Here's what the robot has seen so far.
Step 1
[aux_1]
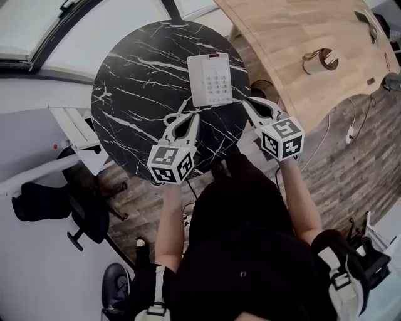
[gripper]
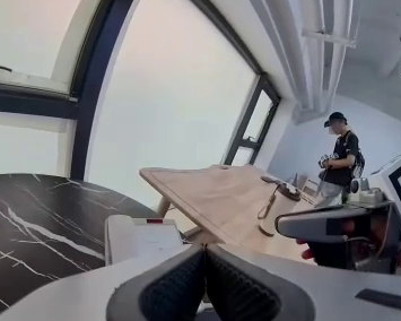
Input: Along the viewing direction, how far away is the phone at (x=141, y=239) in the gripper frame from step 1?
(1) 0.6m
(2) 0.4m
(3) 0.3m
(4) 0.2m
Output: (3) 0.3m
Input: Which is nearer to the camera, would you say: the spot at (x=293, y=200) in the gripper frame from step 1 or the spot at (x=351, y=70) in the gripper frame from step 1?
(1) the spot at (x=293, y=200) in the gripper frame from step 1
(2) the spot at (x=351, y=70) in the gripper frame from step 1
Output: (1) the spot at (x=293, y=200) in the gripper frame from step 1
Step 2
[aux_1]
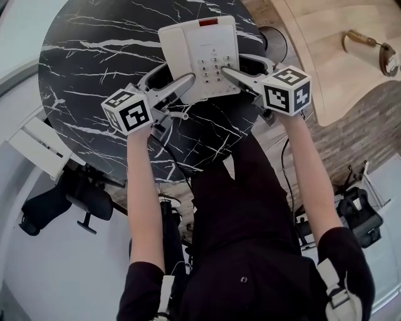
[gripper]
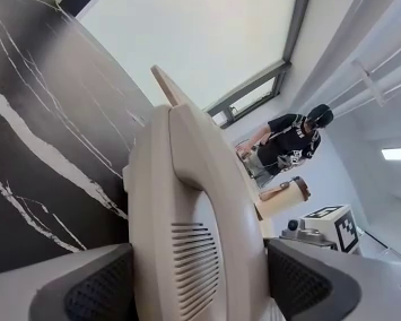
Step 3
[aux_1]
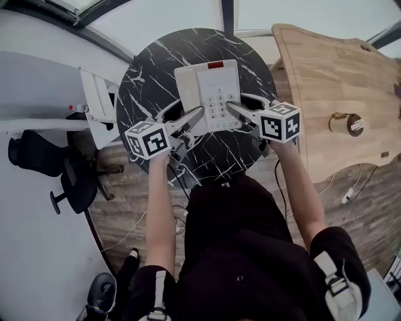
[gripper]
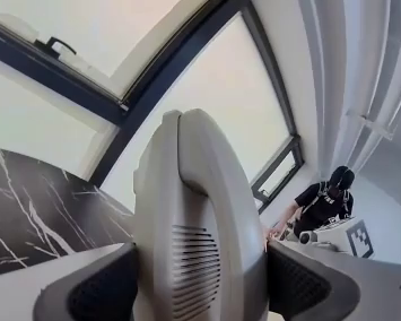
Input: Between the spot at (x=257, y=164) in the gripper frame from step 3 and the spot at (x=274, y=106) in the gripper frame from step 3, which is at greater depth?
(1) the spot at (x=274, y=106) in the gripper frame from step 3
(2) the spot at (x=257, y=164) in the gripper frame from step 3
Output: (2) the spot at (x=257, y=164) in the gripper frame from step 3
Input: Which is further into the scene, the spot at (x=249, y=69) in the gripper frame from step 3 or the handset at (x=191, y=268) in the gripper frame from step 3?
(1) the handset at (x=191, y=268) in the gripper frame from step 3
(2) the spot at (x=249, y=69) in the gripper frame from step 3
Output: (2) the spot at (x=249, y=69) in the gripper frame from step 3
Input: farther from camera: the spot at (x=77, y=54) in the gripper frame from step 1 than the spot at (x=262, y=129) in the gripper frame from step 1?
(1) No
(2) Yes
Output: (1) No
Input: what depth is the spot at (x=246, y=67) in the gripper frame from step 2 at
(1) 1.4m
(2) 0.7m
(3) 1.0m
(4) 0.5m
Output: (1) 1.4m
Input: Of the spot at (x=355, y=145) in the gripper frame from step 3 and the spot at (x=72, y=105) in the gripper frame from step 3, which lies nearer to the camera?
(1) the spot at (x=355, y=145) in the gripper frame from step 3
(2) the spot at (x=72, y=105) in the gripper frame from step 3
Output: (2) the spot at (x=72, y=105) in the gripper frame from step 3
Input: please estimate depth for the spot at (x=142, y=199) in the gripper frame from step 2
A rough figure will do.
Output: 0.1m
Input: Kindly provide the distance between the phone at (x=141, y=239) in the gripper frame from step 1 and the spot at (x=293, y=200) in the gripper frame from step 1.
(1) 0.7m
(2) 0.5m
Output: (2) 0.5m
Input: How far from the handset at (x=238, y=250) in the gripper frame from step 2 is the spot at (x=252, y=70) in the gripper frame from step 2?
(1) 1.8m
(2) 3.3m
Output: (1) 1.8m
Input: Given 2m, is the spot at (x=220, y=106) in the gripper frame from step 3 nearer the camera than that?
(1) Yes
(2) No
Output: (1) Yes
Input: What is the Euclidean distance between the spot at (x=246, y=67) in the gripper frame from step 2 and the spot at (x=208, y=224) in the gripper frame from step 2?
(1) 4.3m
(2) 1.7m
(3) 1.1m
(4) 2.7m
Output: (2) 1.7m
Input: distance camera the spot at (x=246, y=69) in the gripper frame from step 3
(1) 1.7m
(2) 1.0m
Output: (2) 1.0m
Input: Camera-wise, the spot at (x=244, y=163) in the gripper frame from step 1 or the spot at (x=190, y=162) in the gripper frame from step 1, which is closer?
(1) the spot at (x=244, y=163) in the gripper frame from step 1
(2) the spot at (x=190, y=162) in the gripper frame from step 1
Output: (2) the spot at (x=190, y=162) in the gripper frame from step 1
